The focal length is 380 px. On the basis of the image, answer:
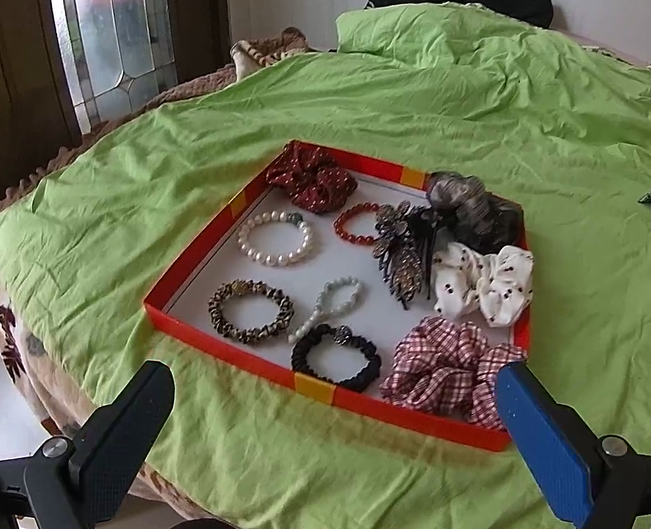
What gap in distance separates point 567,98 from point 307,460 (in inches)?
26.57

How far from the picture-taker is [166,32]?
2.929ft

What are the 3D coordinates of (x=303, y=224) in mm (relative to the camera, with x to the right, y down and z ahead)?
(-20, -36, 343)

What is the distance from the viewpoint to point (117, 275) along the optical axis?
0.297 m

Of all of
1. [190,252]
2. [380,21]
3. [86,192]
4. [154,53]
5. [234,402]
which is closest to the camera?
[234,402]

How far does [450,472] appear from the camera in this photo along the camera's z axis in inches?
7.43

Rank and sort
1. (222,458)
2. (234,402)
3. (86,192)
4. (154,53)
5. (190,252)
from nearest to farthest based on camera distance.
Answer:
(222,458), (234,402), (190,252), (86,192), (154,53)

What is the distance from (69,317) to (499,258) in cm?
36.0

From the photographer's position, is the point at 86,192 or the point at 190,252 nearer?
the point at 190,252

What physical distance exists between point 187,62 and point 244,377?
3.630 ft

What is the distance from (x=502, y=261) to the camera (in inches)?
10.80

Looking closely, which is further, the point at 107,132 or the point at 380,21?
the point at 380,21

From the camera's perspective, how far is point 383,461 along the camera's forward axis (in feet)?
0.635

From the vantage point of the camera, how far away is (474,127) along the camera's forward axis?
549mm

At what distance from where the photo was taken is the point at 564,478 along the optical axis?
0.061 metres

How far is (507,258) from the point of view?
26.8 centimetres

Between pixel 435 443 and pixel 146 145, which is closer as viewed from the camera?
pixel 435 443

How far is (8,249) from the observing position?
33.9 cm

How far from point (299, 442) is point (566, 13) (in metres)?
1.030

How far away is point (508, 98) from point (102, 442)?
71.2 centimetres

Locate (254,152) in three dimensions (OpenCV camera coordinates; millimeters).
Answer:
(-86, -133, 434)

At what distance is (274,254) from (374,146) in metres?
0.235

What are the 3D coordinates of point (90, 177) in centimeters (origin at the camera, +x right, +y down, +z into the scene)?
(-30.5, -11.0, 41.4)
